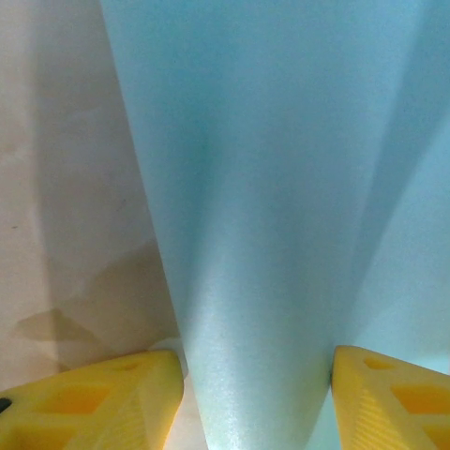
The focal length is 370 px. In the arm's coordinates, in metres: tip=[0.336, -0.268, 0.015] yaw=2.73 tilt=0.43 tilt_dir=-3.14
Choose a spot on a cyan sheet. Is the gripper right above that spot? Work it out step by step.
Cyan sheet: pixel (300, 127)
Spot straight below the gripper: (247, 358)
Gap right in the image ≈ 0.012 m
Gap up in the image ≈ 0.058 m
Image right, in the arm's axes = (cos(yaw), sin(yaw)) = (cos(2.73), sin(2.73)) = (-0.916, 0.400)
Image up, in the arm's axes = (-sin(yaw), cos(yaw)) = (-0.400, -0.916)
Move = gap right × image right + gap up × image up = 0.012 × (-0.916, 0.400) + 0.058 × (-0.400, -0.916) = (-0.034, -0.048) m
Goal = tip + move = (0.336, -0.268) + (-0.034, -0.048) = (0.302, -0.316) m
Length of the move = √((-0.034)² + (-0.048)²) = 0.059 m
Lined up (within 0.02 m)? 0.059 ≥ 0.02, so no
